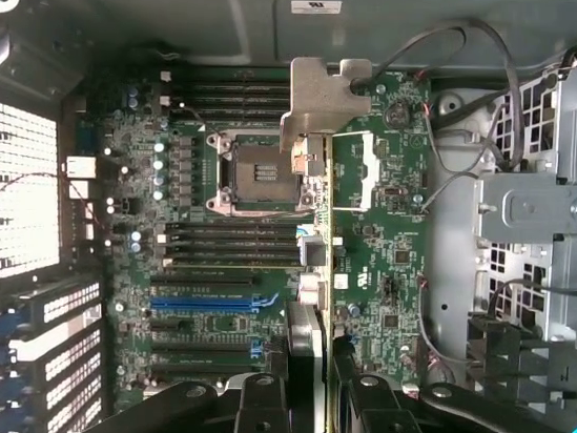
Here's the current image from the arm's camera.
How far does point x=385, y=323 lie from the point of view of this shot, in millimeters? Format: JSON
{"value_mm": 370}
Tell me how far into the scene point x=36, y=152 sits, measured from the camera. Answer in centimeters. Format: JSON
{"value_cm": 30.0}
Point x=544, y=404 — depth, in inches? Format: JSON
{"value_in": 11.6}
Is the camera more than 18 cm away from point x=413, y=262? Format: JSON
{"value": true}
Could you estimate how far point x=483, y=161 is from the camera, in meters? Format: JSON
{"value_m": 0.379}
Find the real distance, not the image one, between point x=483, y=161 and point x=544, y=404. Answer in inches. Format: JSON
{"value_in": 8.1}
